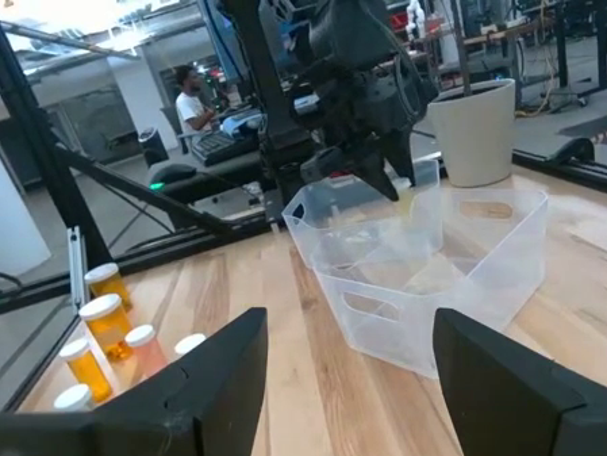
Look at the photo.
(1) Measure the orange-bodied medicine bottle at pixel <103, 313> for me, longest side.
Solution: 7.6 cm
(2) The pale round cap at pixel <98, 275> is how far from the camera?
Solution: 59.7 cm
